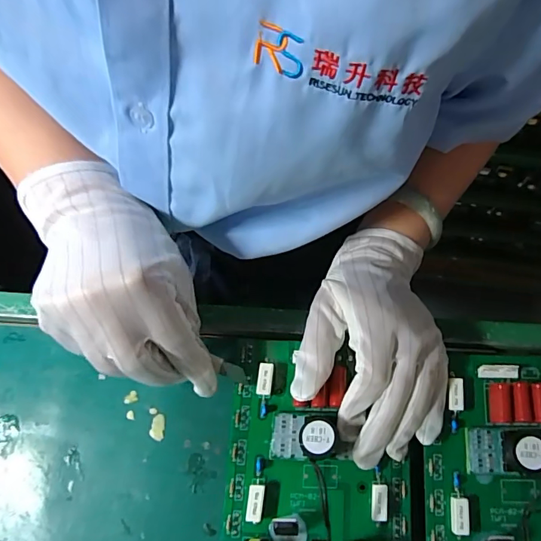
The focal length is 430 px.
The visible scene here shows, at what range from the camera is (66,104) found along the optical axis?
0.892 ft

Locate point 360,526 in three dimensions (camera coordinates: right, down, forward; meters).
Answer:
(0.060, 0.172, 0.267)

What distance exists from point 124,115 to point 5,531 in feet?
0.98

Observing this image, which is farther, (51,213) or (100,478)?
(100,478)

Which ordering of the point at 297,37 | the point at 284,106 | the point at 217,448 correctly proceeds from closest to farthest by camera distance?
1. the point at 297,37
2. the point at 284,106
3. the point at 217,448

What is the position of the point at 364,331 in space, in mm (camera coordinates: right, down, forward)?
(62, 40, 269)

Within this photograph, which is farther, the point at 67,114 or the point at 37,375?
the point at 37,375

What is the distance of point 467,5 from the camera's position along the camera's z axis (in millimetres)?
182

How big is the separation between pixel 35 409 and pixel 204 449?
133 millimetres

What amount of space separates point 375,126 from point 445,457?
219 mm

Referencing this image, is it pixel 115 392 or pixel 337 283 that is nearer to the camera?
pixel 337 283

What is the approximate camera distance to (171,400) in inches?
13.51

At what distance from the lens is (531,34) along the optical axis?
0.21 metres

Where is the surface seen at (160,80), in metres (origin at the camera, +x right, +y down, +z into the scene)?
(-0.050, -0.090, 0.236)

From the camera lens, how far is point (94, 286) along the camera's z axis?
0.26 metres

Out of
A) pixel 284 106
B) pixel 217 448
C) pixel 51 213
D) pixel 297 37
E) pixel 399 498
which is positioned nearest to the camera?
pixel 297 37

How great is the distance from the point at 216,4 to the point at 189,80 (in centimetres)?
3.8

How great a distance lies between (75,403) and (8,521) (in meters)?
0.09

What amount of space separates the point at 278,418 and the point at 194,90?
20.4cm

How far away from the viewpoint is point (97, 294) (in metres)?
0.26

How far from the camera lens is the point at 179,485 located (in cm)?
32.1

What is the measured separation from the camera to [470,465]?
264mm

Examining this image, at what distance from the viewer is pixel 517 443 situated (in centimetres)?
24.2
